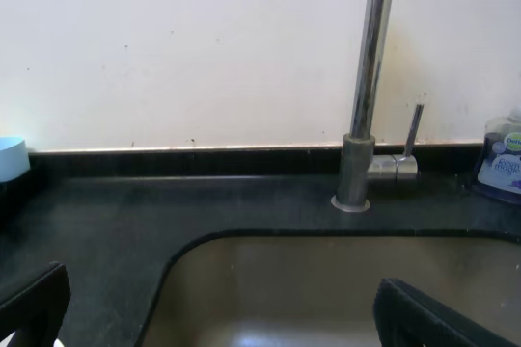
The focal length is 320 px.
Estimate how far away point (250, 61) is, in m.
0.45
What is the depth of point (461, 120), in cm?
46.6
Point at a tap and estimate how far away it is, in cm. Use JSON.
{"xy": [363, 115], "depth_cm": 37.2}
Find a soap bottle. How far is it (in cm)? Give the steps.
Position in the image: (504, 158)
Edge pixels: (502, 117), (502, 200)
Apparent span = 200 - 117 = 83 px
Physical span ~ 10.8 cm
Depth = focal length * physical span / apparent span = 320 * 10.8 / 83 = 41.6 cm
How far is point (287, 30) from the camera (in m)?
0.43
